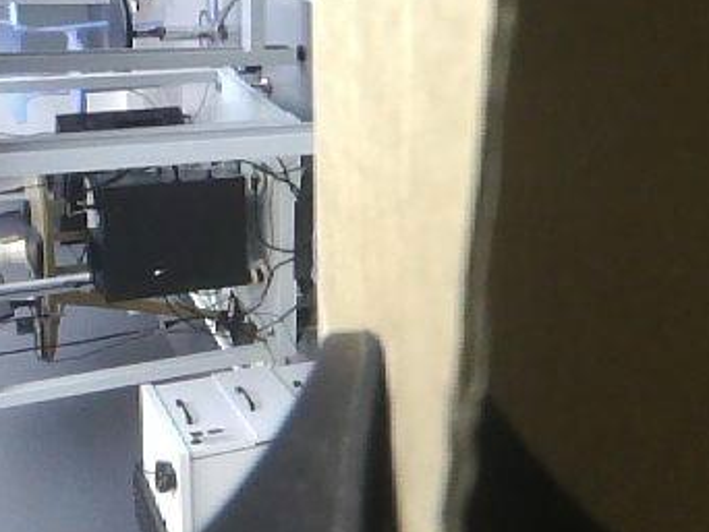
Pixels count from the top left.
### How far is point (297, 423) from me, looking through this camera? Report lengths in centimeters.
Somewhere near 9.7 centimeters.

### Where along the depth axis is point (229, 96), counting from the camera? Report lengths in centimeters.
The depth is 75.7 centimeters.

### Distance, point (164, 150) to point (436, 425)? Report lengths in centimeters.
59.7 centimeters or so.

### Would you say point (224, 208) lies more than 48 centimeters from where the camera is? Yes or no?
Yes

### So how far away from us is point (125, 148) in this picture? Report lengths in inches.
It's roughly 26.2 inches from the lens.

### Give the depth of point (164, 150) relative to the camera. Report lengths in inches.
I'd estimate 26.4 inches.

